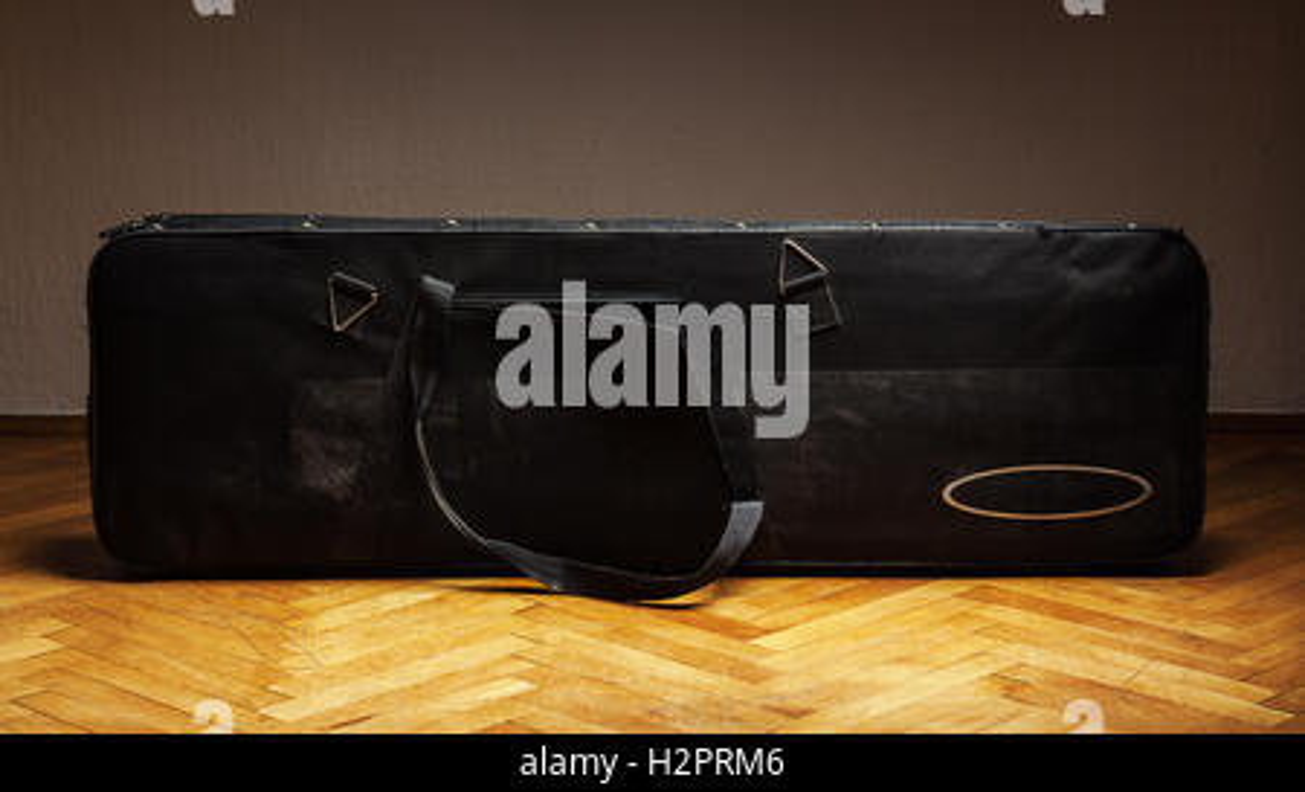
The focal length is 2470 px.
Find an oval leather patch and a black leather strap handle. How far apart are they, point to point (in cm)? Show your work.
Oval leather patch: pixel (1048, 491), depth: about 176.8 cm
Black leather strap handle: pixel (569, 567), depth: about 174.5 cm
Difference in the image plane: about 34.6 cm
Depth difference = 176.8 - 174.5 = 2.3 cm
Distance = sqrt(difference in the image plane^2 + depth difference^2) = sqrt(34.6^2 + 2.3^2) = 34.7 cm
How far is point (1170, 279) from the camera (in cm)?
176.1
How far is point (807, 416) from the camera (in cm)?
176.3
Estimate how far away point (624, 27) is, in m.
2.31
